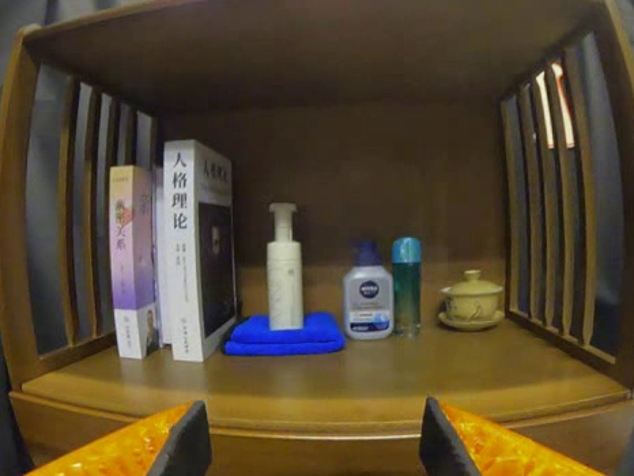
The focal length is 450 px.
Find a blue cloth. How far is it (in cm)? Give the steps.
Location: (253, 342)
Edge pixels: (228, 337), (341, 332)
Size in pixels = √((341 - 228)² + (337 - 332)²) = 113 px
Real size ≈ 12.5 cm
Depth = focal length · real size / size in pixels = 450 · 12.5 / 113 = 49.8 cm
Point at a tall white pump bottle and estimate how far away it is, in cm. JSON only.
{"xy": [283, 250], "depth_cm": 53.7}
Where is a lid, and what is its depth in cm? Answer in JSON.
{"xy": [471, 287], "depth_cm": 53.7}
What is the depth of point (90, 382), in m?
0.348
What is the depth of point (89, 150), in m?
0.452
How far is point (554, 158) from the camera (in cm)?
47.0
